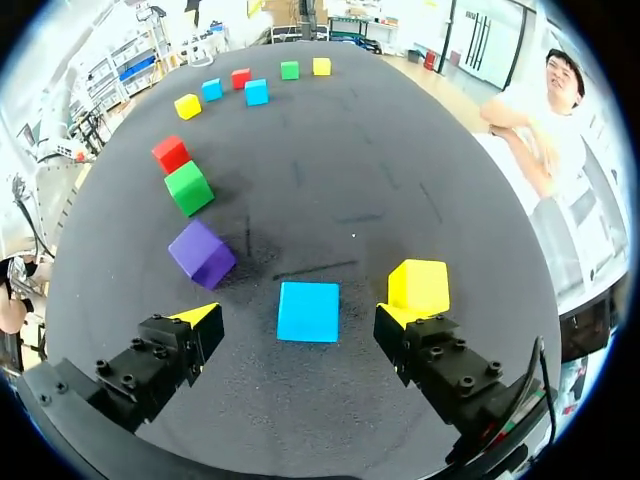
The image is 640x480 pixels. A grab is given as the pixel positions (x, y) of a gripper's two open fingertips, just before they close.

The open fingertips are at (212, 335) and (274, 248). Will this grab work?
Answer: No

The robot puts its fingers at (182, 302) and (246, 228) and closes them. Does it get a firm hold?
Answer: Yes

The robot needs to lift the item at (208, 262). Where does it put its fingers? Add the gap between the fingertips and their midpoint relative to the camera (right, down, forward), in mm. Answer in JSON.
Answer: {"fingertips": [[185, 300], [241, 229]], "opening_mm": 65, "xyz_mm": [-64, 22, 134]}

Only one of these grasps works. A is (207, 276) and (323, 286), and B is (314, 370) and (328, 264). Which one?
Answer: B

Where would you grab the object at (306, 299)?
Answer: [[266, 311], [352, 317]]

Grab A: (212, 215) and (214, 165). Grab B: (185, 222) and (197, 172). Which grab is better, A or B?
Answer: B

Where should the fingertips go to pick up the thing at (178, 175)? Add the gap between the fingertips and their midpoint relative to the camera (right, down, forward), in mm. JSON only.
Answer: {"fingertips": [[169, 211], [217, 177]], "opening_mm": 53, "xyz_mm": [-99, -34, 165]}

